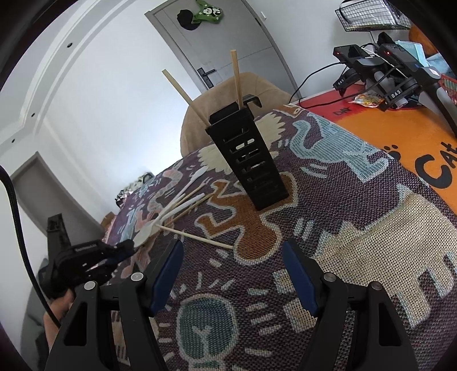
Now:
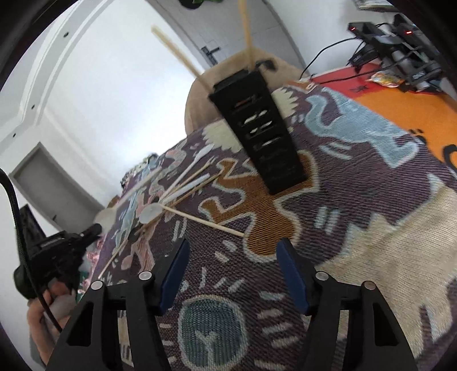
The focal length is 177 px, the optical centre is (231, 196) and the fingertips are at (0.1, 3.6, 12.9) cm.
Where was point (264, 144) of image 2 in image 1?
[252, 167]
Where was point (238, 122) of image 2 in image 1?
[229, 150]
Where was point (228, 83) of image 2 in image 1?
[220, 118]
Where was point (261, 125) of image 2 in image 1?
[249, 152]
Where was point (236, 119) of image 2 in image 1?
[227, 147]
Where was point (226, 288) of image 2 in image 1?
[219, 287]
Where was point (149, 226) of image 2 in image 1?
[149, 239]
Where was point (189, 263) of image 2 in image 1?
[186, 270]
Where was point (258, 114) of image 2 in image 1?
[247, 143]
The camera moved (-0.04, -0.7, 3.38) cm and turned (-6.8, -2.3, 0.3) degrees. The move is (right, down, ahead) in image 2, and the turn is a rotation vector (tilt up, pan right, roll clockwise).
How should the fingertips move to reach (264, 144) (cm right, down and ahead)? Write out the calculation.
In image 1: (252, 167)
Lens distortion: small
Without the rotation = (252, 167) rotated by (6.8, 2.3, -0.3) degrees = (260, 145)
Parallax in x = 260 - 264 = -4 px, too small to triangulate
Depth ≈ 14.8 cm
Right of the camera ≈ 2.9 cm
Down from the camera ≈ -4.6 cm
From the fingertips = (right, down, depth) - fingertips = (2.9, -4.6, 14.8) - (0.1, 3.6, 12.9) = (2.8, -8.2, 1.9) cm
Between the fingers? no
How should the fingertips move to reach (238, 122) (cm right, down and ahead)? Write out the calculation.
In image 1: (229, 150)
Lens distortion: small
Without the rotation = (229, 150) rotated by (6.8, 2.3, -0.3) degrees = (236, 127)
Parallax in y = 127 - 122 = 5 px, too small to triangulate
Depth ≈ 13.4 cm
Right of the camera ≈ 0.6 cm
Down from the camera ≈ -6.0 cm
From the fingertips = (right, down, depth) - fingertips = (0.6, -6.0, 13.4) - (0.1, 3.6, 12.9) = (0.5, -9.6, 0.5) cm
Between the fingers? no
